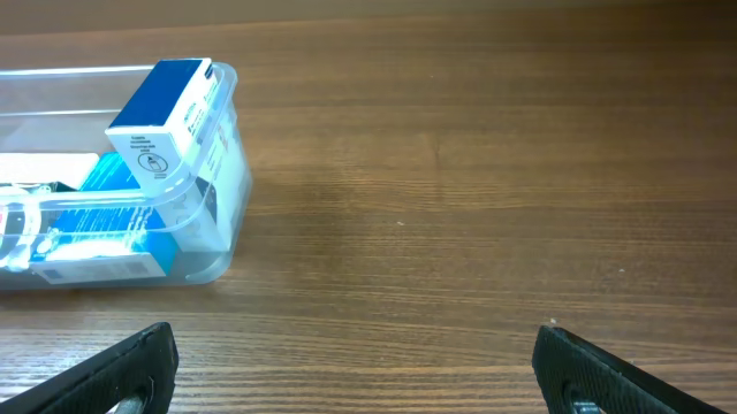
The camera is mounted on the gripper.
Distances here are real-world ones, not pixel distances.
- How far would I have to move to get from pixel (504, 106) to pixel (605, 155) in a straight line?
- 10.7 cm
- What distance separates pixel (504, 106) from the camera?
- 38.7 cm
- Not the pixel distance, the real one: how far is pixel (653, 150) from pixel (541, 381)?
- 33.5 cm
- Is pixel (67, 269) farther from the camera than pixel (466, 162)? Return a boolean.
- false
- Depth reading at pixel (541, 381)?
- 9.3 cm
